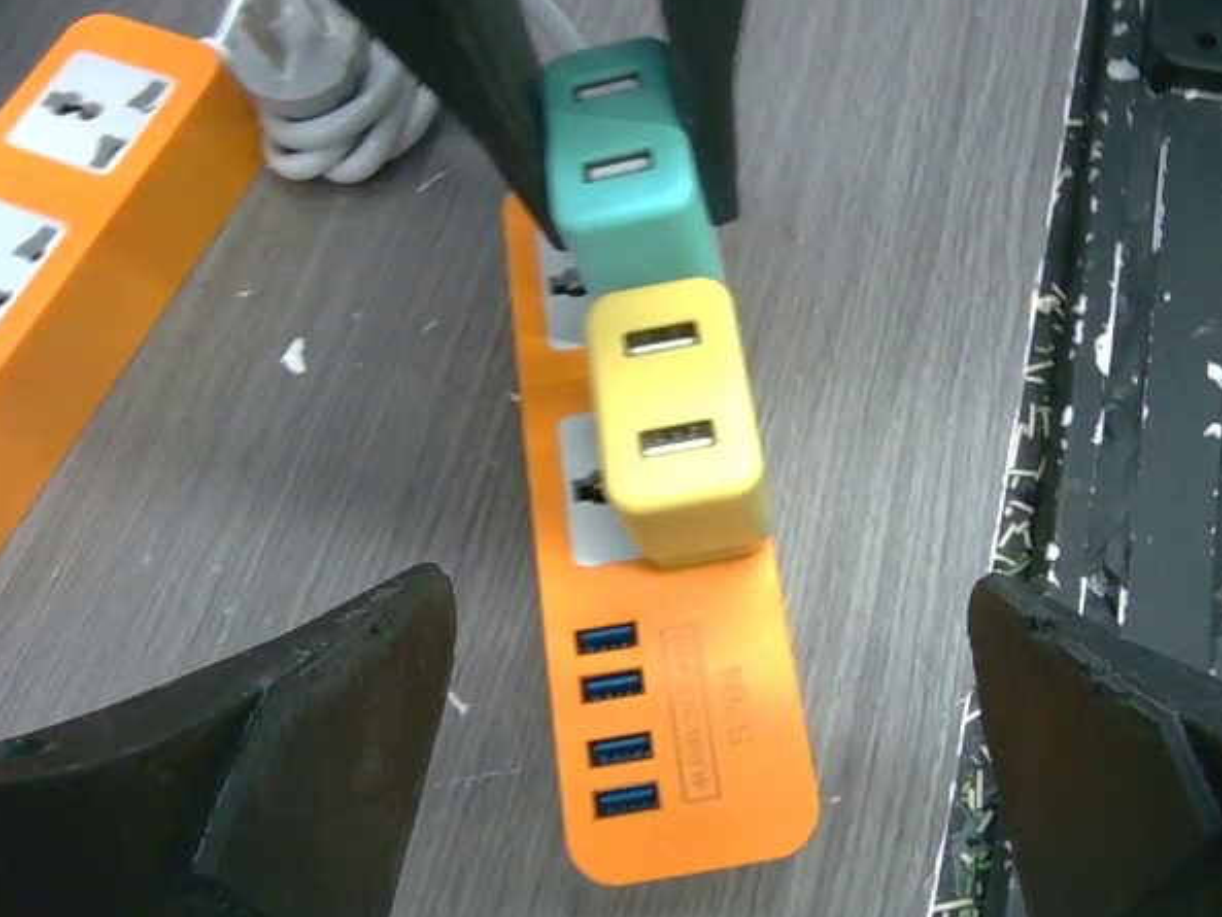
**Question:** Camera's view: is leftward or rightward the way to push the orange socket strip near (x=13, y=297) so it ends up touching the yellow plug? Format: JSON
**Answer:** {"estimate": "rightward"}

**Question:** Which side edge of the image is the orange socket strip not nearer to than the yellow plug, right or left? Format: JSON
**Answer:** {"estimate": "right"}

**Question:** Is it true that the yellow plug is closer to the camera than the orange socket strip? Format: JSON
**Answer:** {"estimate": "yes"}

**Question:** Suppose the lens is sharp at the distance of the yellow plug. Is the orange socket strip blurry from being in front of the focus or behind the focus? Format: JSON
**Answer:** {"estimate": "behind the focus"}

